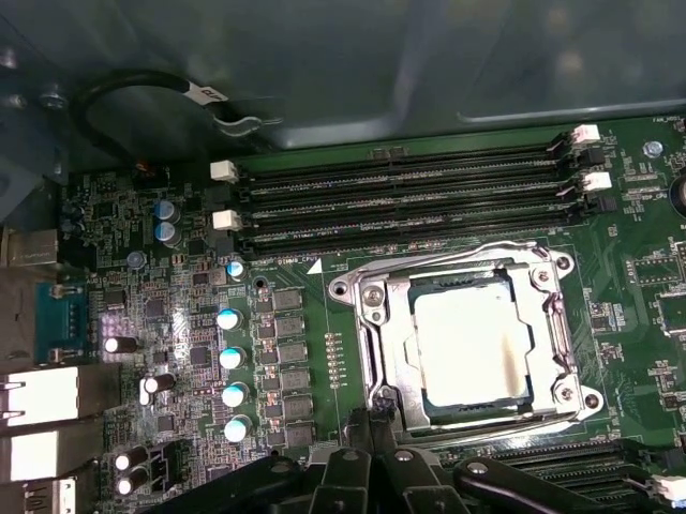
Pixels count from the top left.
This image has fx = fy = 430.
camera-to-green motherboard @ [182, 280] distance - 175 mm
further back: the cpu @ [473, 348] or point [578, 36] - the cpu @ [473, 348]
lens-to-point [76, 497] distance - 147 mm
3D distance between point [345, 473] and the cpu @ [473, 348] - 84 mm
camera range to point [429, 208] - 181 mm
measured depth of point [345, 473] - 100 mm
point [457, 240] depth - 179 mm
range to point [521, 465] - 161 mm
